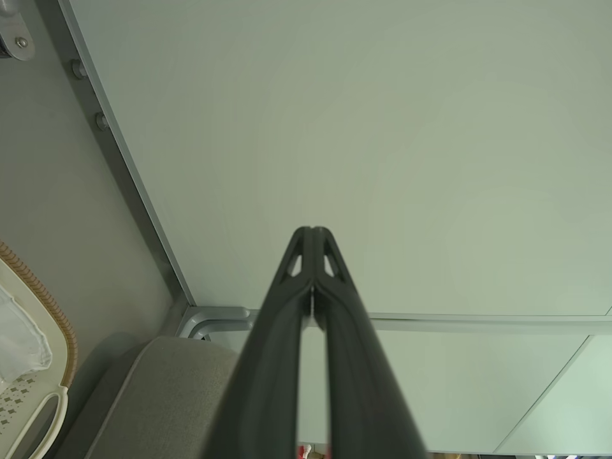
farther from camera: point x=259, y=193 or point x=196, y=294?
Point x=196, y=294.
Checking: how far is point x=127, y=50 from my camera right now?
50.2 centimeters.
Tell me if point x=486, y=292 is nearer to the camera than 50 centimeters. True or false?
False.
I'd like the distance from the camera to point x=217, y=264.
80.0 centimeters.
